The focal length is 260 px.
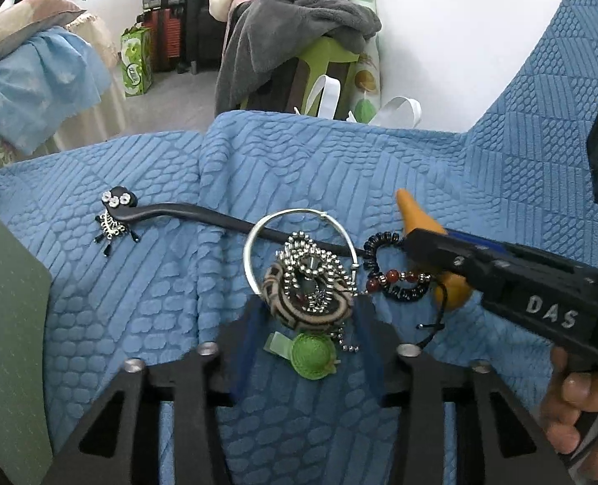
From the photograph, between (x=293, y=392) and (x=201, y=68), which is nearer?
(x=293, y=392)

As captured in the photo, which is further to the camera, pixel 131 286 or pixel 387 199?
pixel 387 199

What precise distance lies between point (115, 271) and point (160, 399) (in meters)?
0.090

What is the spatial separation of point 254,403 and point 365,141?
0.250m

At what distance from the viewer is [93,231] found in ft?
0.427

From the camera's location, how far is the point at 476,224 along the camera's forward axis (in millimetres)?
221

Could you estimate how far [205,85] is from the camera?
105.5cm

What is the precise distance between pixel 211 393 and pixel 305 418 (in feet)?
0.203

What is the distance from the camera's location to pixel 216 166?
0.166m

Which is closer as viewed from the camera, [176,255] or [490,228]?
[176,255]

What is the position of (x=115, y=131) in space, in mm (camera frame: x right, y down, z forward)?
(-575, -340, 589)

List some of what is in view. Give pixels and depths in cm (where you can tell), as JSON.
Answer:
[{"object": "thin silver hoop", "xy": [252, 244]}, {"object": "black hair stick", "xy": [186, 213], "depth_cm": 14.0}, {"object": "green mesh hat clip", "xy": [313, 357]}, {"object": "blue quilted bedspread", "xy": [144, 315], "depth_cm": 11.2}, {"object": "brown patterned fabric bangle", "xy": [306, 301]}, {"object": "silver ball chain", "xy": [311, 261]}]

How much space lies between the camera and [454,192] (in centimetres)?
24.0

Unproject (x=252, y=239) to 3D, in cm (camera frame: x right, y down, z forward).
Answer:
(-2.5, -0.2, 14.0)

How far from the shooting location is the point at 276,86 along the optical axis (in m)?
0.640

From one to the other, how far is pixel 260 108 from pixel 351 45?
0.354 m

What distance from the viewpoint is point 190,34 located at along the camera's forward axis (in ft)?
2.969

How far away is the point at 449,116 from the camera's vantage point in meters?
0.436
